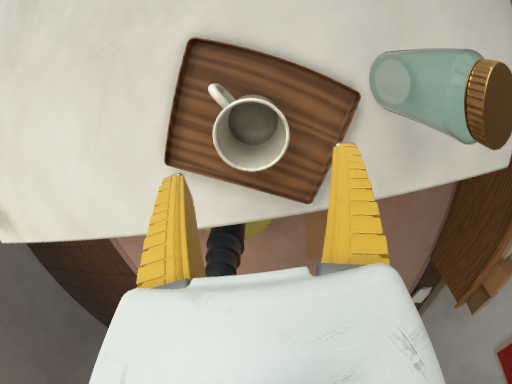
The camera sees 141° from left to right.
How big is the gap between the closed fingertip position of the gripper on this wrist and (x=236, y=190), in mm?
223

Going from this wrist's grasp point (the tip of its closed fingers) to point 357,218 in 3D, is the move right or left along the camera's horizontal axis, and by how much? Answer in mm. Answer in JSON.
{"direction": "right", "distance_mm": 38}

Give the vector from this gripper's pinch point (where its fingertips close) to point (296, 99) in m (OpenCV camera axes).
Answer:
(0.061, -0.128, 0.131)

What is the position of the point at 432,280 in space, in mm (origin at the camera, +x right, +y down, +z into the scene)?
(2554, 1280, 2056)

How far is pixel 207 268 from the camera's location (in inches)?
28.23

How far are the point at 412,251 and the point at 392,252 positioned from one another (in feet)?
0.979

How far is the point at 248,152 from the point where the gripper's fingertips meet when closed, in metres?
0.142

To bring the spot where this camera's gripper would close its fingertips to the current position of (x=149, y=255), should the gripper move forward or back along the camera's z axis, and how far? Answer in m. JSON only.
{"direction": "back", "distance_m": 0.087}

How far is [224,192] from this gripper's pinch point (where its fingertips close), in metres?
0.231

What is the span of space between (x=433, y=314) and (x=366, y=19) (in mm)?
4119

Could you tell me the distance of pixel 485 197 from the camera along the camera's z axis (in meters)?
0.903

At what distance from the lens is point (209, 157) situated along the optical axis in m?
0.351

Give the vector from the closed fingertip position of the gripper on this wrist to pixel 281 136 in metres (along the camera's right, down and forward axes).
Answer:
(0.031, -0.058, 0.101)

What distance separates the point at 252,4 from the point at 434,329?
14.311ft

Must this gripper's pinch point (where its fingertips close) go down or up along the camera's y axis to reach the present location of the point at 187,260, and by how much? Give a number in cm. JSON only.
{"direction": "down", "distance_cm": 4.4}

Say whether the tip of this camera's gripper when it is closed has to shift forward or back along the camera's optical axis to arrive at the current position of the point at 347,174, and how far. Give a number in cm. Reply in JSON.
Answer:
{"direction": "back", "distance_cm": 6.1}

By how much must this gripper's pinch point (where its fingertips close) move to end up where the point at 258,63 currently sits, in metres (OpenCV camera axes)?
(0.001, -0.176, 0.104)

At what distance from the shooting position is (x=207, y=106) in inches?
12.05

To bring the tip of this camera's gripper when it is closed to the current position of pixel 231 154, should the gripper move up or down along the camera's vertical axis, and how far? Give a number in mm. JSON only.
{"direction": "up", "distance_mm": 33}

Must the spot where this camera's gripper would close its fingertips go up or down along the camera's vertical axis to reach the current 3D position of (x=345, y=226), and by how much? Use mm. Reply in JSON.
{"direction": "down", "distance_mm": 29}
